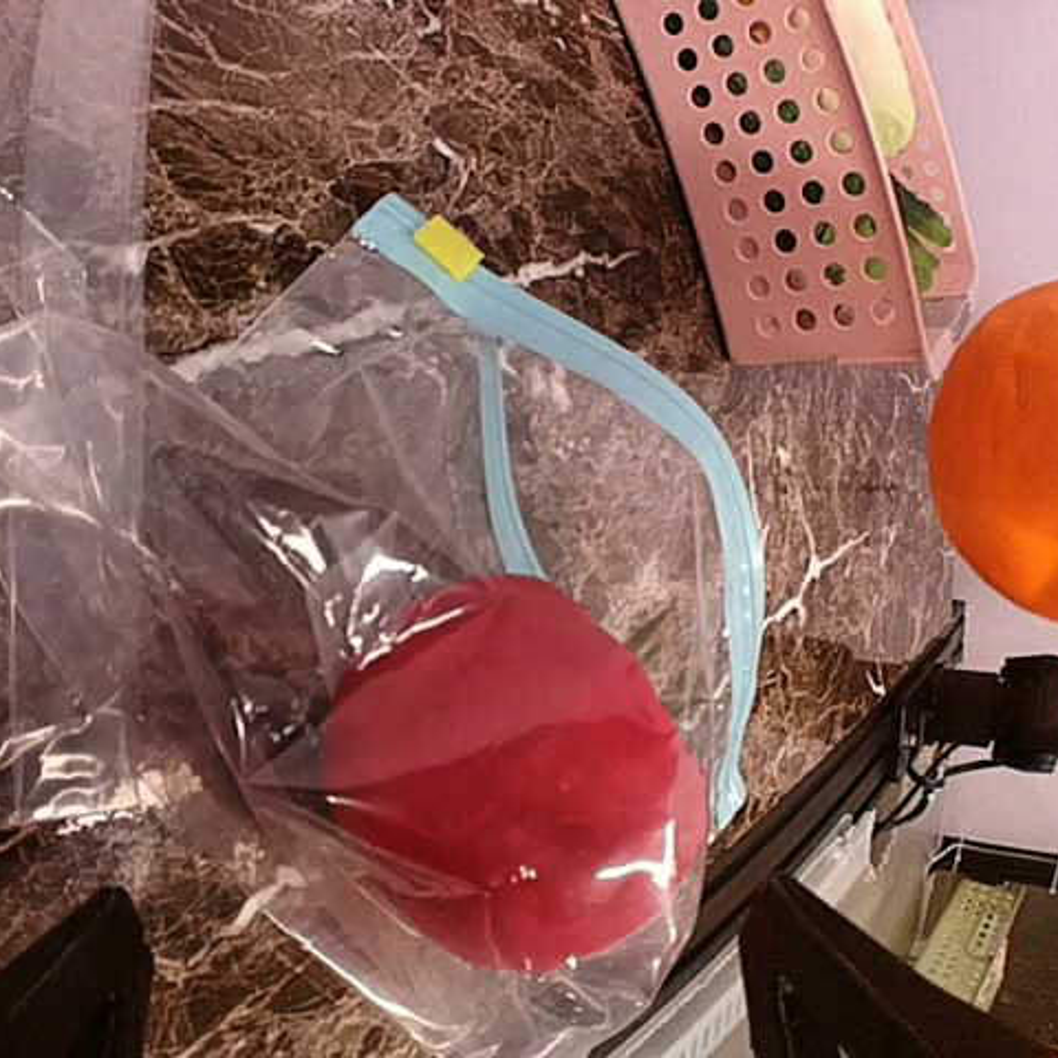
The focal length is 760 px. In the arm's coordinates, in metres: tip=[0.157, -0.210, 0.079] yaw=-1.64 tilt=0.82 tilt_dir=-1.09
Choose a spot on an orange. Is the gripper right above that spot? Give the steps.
Orange: pixel (1045, 408)
Where the gripper would land: (215, 793)
Offset right in the picture ≈ 0.091 m
Offset up in the picture ≈ 0.073 m
Picture right, in the arm's axes = (cos(yaw), sin(yaw)) = (cos(-1.64), sin(-1.64)) = (-0.069, -0.998)
Picture up, in the arm's axes = (-sin(yaw), cos(yaw)) = (0.998, -0.069)
Move = offset right × picture right + offset up × picture up = 0.091 × (-0.069, -0.998) + 0.073 × (0.998, -0.069) = (0.067, -0.096) m
Target = tip + move = (0.157, -0.210) + (0.067, -0.096) = (0.224, -0.306) m
Length of the move = √(0.067² + (-0.096)²) = 0.117 m
Lined up (within 0.02 m)? 0.117 ≥ 0.02, so no
